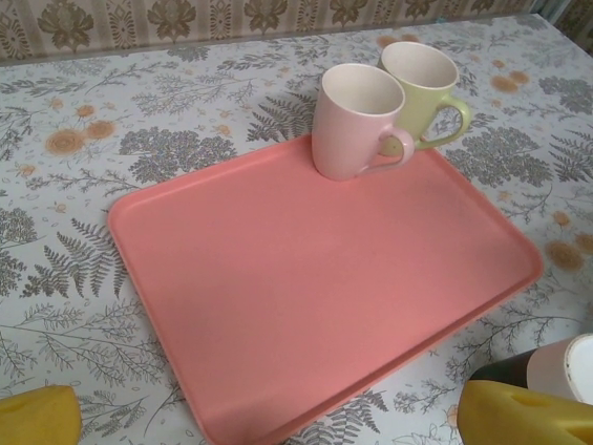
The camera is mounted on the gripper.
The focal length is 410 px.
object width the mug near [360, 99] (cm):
8.4
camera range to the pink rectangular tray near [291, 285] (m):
0.379
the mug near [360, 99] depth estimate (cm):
42.4
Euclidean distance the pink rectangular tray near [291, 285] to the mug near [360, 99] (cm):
21.0
